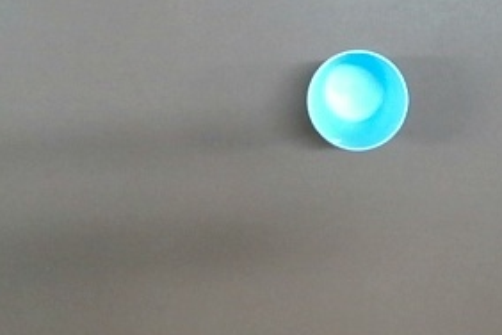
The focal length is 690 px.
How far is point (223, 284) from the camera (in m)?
0.64
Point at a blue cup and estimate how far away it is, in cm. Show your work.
Position in the image: (356, 93)
Opposite edges: (322, 135), (393, 65)
Size in pixels = √((393 − 322)² + (135 − 65)²) = 100 px
Actual size ≈ 8.1 cm
Depth = focal length × actual size / size in pixels = 690 × 8.1 / 100 = 55.9 cm
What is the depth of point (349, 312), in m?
0.64
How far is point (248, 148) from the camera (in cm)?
61.6
